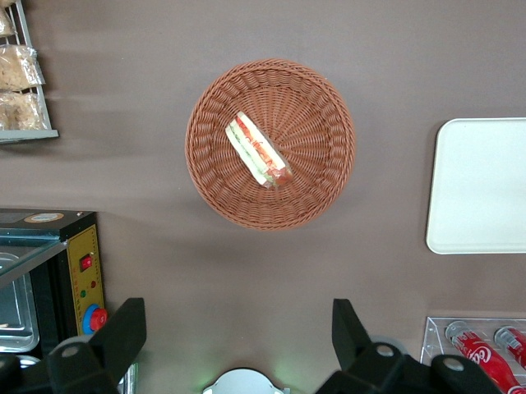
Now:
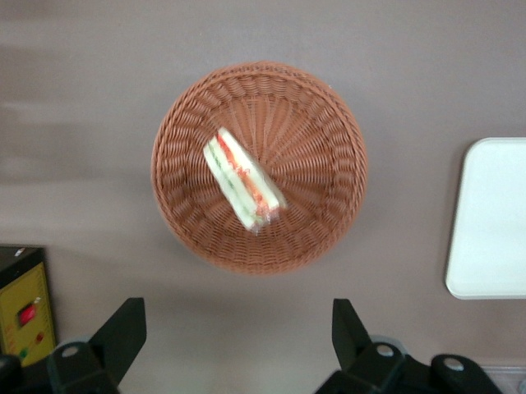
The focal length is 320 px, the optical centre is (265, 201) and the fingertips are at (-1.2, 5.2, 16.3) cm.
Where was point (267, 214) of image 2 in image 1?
[276, 174]
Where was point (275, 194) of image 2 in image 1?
[283, 161]
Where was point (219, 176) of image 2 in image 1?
[239, 148]
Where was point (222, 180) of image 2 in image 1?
[240, 151]
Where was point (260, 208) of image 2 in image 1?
[271, 170]
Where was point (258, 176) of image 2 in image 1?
[269, 146]
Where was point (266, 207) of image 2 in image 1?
[276, 168]
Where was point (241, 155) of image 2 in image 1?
[256, 131]
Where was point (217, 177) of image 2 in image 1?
[237, 149]
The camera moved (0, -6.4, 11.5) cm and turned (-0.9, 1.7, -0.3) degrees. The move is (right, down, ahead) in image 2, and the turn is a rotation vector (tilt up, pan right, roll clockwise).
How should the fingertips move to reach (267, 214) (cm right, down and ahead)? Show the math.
Same point in image 1: (276, 174)
Lens distortion: small
With the camera's turn undone = (276, 174) rotated by (0.9, -1.7, 0.3) degrees = (267, 169)
Parallax in y = 169 - 214 = -45 px
Pixels from centre = 169 - 201 = -32 px
Depth = (focal length * move down - pixels from centre * move ahead) / parallax = (320 * (-6.4) - (-32) * 11.5) / (-45) = (-2048 - (-368)) / (-45) = -1680 / (-45) = 37.3 cm
Right of the camera = (x - centre x) * depth / focal length = (267 - 265) * 37.3 / 320 = 0.2 cm
Down from the camera = (y - centre y) * depth / focal length = (214 - 201) * 37.3 / 320 = 1.5 cm
Offset = (right, down, depth) - fingertips = (0.2, 1.5, 37.3) - (-1.2, 5.2, 16.3) = (1.4, -3.7, 21.0) cm
Between the fingers? no
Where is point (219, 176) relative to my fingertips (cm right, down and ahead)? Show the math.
Same point in image 1: (239, 148)
Lens distortion: small
With the camera's turn undone = (239, 148) rotated by (0.9, -1.7, 0.3) degrees = (230, 143)
Parallax in y = 143 - 176 = -33 px
Pixels from centre = 143 - 201 = -58 px
Depth = (focal length * move down - pixels from centre * move ahead) / parallax = (320 * (-6.4) - (-58) * 11.5) / (-33) = (-2048 - (-667)) / (-33) = -1381 / (-33) = 41.8 cm
Right of the camera = (x - centre x) * depth / focal length = (219 - 265) * 41.8 / 320 = -6.0 cm
Down from the camera = (y - centre y) * depth / focal length = (176 - 201) * 41.8 / 320 = -3.3 cm
Offset = (right, down, depth) - fingertips = (-6.0, -3.3, 41.8) - (-1.2, 5.2, 16.3) = (-4.8, -8.5, 25.5) cm
Between the fingers? no
